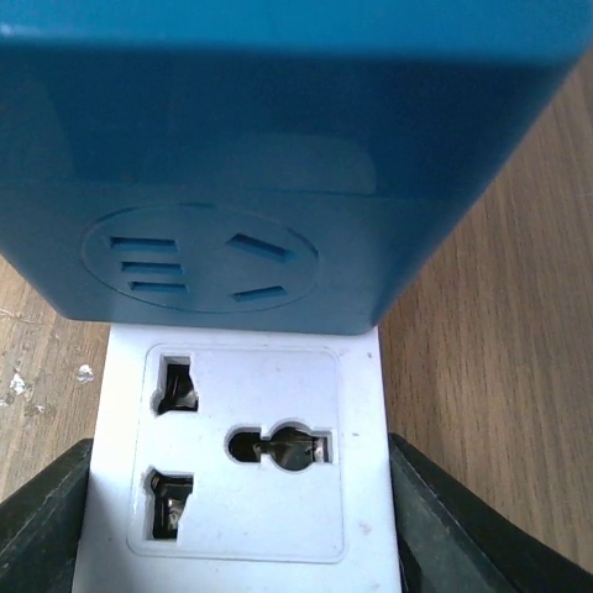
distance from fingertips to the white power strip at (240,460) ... 0.8 in.
